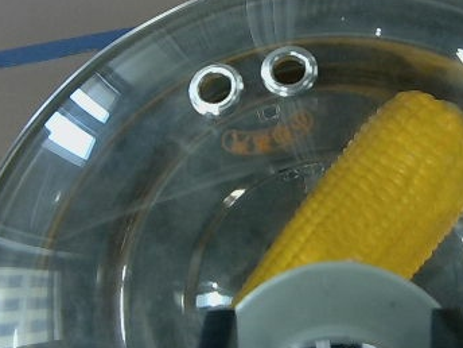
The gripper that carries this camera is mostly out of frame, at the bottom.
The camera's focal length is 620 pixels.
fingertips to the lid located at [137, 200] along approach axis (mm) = 83
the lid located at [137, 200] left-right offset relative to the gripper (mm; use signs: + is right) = -71
